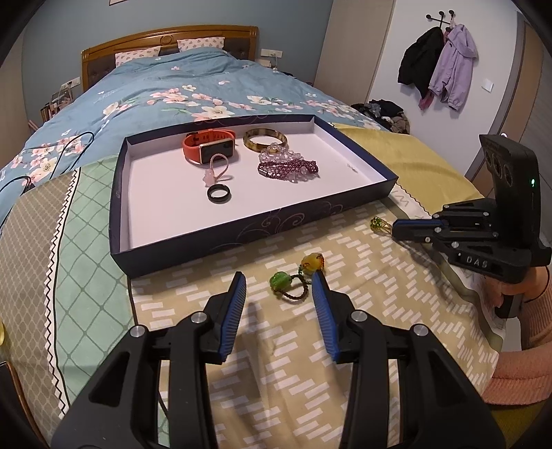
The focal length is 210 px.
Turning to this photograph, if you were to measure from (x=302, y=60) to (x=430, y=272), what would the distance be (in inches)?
107.02

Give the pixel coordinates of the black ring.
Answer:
(218,192)

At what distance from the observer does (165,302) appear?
0.403 ft

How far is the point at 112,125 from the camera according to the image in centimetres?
38.4

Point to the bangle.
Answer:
(265, 139)

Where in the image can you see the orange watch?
(209, 149)

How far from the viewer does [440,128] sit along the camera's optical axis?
115.9cm

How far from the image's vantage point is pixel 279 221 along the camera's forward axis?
16.8cm

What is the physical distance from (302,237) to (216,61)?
1.768 m

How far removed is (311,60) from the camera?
2043 mm

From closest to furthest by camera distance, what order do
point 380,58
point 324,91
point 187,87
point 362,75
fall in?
point 187,87 → point 380,58 → point 362,75 → point 324,91

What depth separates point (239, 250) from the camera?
0.164 m

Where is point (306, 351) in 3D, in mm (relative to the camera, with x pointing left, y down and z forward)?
(-18, 83, 118)

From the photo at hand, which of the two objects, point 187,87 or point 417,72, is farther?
point 417,72

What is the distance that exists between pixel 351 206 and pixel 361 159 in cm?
10.3

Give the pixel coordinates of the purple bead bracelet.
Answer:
(288,168)

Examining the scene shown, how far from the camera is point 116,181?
15.1cm

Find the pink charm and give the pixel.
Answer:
(210, 177)

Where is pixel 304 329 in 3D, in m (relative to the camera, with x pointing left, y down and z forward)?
(-0.018, 0.071, 0.129)

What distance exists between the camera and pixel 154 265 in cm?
13.0

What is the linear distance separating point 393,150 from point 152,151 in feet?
1.407

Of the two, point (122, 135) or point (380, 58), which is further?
point (380, 58)
